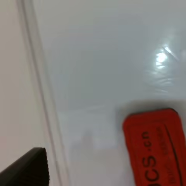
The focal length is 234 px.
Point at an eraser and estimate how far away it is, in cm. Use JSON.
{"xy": [159, 147], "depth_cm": 21.6}
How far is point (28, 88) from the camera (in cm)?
23.3
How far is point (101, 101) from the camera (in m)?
0.229
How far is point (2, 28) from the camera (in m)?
0.224
